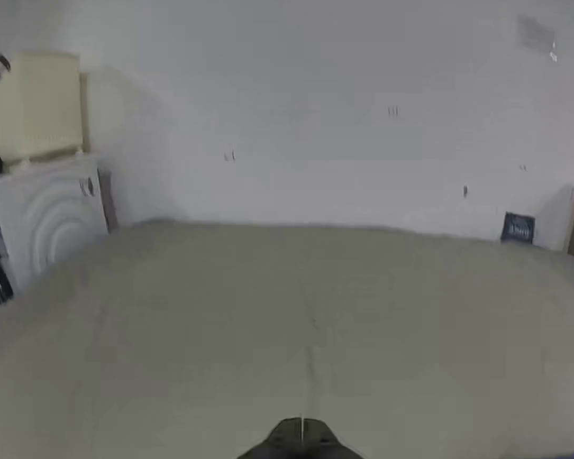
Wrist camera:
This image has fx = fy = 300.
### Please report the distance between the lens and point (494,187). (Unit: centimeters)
About 106.6 cm.

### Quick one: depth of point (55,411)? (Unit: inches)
About 11.4 in.

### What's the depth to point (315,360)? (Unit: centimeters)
About 40.6 cm.

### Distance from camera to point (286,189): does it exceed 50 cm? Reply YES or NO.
YES.

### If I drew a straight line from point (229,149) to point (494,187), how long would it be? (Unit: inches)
About 43.4 in.

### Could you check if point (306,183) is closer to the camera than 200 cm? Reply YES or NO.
YES.

